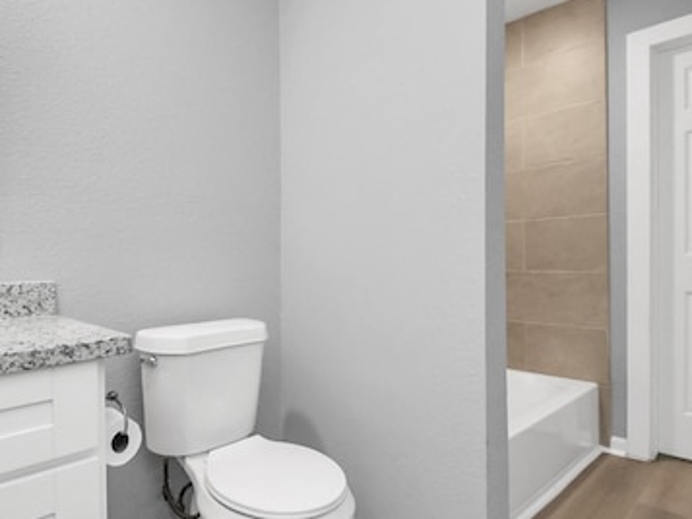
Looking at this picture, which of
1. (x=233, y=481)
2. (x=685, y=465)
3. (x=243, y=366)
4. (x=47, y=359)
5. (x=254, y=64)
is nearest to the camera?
(x=47, y=359)

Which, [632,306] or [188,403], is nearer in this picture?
[188,403]

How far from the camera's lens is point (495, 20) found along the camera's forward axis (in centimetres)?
137

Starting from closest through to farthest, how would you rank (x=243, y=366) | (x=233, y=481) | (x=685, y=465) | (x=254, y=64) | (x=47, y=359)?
(x=47, y=359), (x=233, y=481), (x=243, y=366), (x=254, y=64), (x=685, y=465)

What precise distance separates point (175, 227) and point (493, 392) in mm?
1107

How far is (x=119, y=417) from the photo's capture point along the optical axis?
110 cm

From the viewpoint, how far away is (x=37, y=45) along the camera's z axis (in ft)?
4.07

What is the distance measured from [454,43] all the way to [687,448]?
227 cm

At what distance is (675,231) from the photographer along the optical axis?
2.52m

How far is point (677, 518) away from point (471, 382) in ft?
4.09

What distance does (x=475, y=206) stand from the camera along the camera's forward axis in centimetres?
137

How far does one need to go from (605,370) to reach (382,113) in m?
1.84

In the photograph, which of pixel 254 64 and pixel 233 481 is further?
pixel 254 64

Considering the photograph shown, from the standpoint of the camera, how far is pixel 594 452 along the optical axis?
8.28 feet

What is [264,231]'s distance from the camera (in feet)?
6.07

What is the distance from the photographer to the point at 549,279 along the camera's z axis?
9.00 ft

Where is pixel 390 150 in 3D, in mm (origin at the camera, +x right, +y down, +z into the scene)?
(126, -347, 1549)

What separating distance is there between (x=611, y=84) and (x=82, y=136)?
8.07 feet

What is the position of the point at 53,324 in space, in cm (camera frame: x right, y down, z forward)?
(-74, 16, 109)

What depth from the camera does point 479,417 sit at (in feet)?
4.47

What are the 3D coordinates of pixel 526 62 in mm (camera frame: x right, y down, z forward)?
(960, -1085, 2806)

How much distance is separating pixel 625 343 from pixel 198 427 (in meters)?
2.12

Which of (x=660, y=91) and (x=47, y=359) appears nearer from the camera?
(x=47, y=359)
